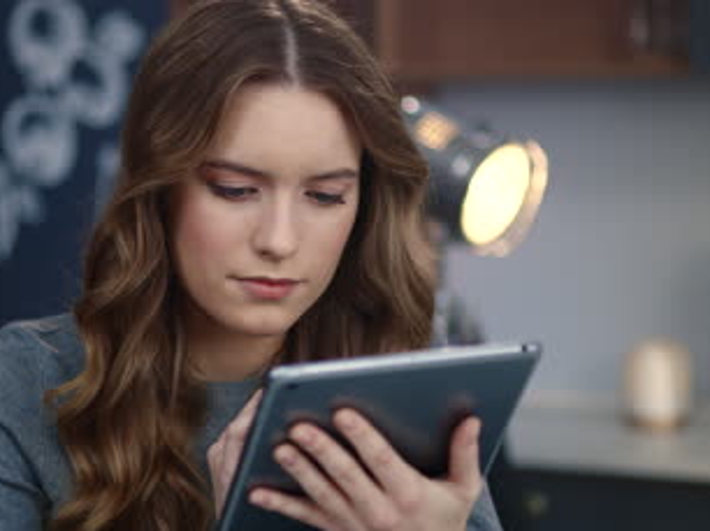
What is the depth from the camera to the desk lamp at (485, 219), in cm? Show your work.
Opposite edges: (417, 96), (454, 344)
Actual span across the line of sight ~ 31.7 cm
Span in the image = sqrt((454 - 417)**2 + (344 - 96)**2) = 251 px
Focal length ~ 2800 px
Depth = focal length * actual span / span in the image = 2800 * 31.7 / 251 = 353.6 cm
